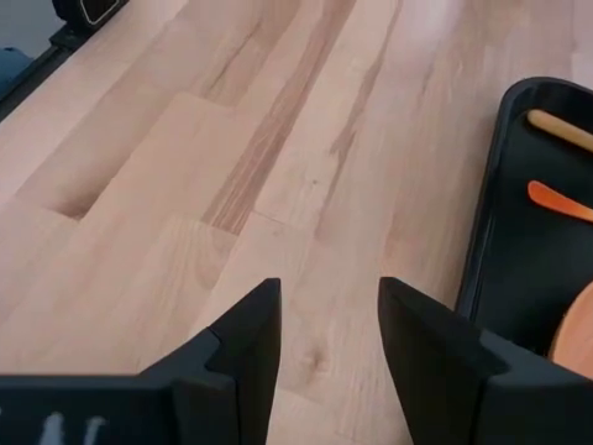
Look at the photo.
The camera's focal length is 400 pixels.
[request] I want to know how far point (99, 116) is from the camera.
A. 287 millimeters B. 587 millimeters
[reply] A
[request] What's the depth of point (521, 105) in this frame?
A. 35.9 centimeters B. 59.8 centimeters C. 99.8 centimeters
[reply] A
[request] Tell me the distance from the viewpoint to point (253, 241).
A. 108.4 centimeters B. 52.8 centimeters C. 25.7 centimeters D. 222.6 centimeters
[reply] C
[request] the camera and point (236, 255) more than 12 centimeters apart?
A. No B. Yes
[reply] B
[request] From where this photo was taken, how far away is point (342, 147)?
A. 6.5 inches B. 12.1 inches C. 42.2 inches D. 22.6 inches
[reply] B
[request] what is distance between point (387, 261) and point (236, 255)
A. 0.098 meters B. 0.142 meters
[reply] A
